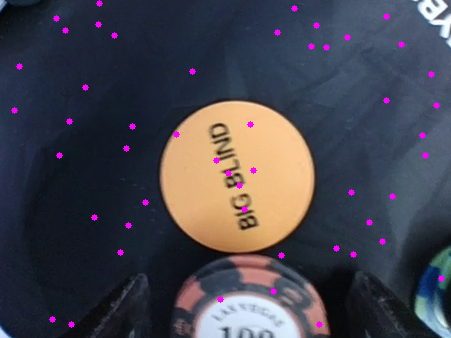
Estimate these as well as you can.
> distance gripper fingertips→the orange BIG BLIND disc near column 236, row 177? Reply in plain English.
The straight-line distance between the gripper tips and the orange BIG BLIND disc near column 236, row 177 is 3.7 cm.
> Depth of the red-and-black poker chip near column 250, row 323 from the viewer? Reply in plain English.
By my estimate, the red-and-black poker chip near column 250, row 323 is 7.0 cm from the camera.
